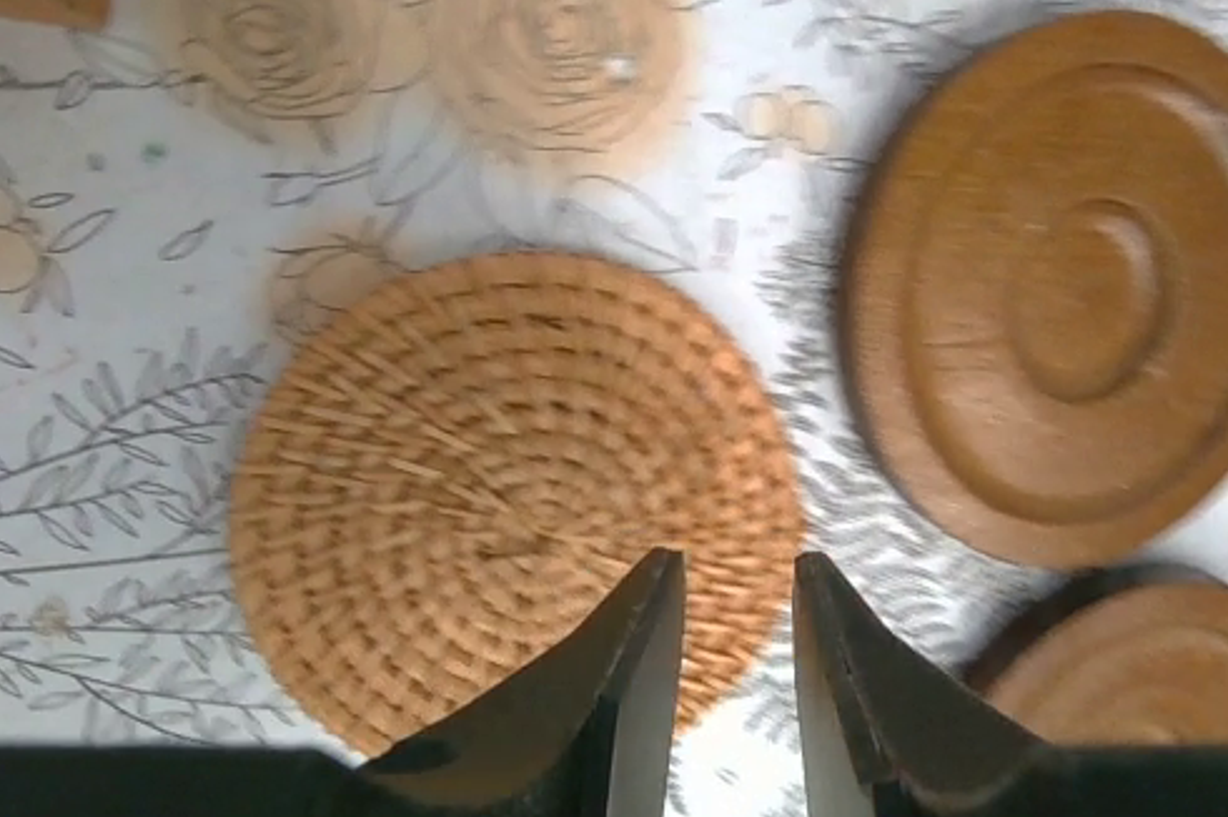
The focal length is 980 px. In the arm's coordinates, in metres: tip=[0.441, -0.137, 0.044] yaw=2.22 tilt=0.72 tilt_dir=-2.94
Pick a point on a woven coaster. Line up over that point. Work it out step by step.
Woven coaster: at (515, 422)
Spot straight below the gripper: (674, 511)
Gap right in the picture ≈ -0.027 m
Gap up in the picture ≈ 0.018 m
Picture right, in the arm's axes = (cos(yaw), sin(yaw)) = (cos(2.22), sin(2.22)) = (-0.605, 0.797)
Picture up, in the arm's axes = (-sin(yaw), cos(yaw)) = (-0.797, -0.605)
Move = gap right × picture right + gap up × picture up = -0.027 × (-0.605, 0.797) + 0.018 × (-0.797, -0.605) = (0.002, -0.032) m
Target = tip + move = (0.441, -0.137) + (0.002, -0.032) = (0.443, -0.169) m
Distance to move = √(0.002² + (-0.032)²) = 0.032 m
Already lined up (within 0.02 m)? 0.032 ≥ 0.02, so no
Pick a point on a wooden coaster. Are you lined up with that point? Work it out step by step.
Wooden coaster: at (1078, 251)
Spot straight below the gripper: (674, 511)
Gap right in the picture ≈ 0.082 m
Gap up in the picture ≈ 0.046 m
Picture right, in the arm's axes = (cos(yaw), sin(yaw)) = (cos(2.22), sin(2.22)) = (-0.605, 0.797)
Picture up, in the arm's axes = (-sin(yaw), cos(yaw)) = (-0.797, -0.605)
Move = gap right × picture right + gap up × picture up = 0.082 × (-0.605, 0.797) + 0.046 × (-0.797, -0.605) = (-0.086, 0.038) m
Target = tip + move = (0.441, -0.137) + (-0.086, 0.038) = (0.355, -0.099) m
Distance to move = √((-0.086)² + 0.038²) = 0.094 m
Lined up (within 0.02 m)? 0.094 ≥ 0.02, so no
